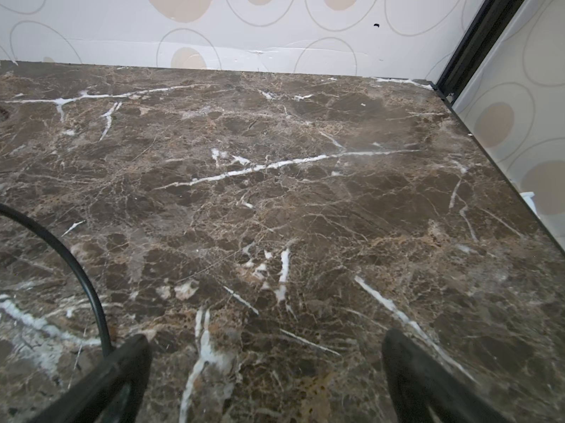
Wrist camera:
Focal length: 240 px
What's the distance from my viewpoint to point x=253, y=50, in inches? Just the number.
14.6

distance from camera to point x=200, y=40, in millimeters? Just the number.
354

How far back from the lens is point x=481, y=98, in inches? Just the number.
14.7

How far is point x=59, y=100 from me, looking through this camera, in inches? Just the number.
10.7

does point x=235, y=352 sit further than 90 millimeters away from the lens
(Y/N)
Y

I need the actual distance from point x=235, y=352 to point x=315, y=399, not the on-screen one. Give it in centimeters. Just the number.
5.1

